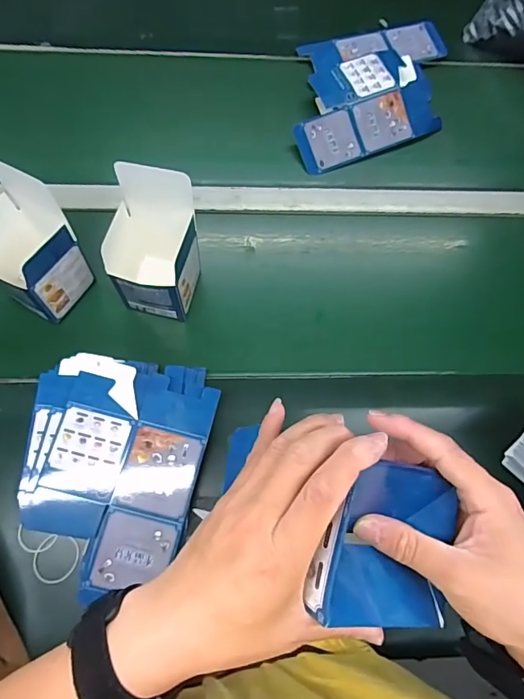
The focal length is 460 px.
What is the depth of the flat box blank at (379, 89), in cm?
72.7
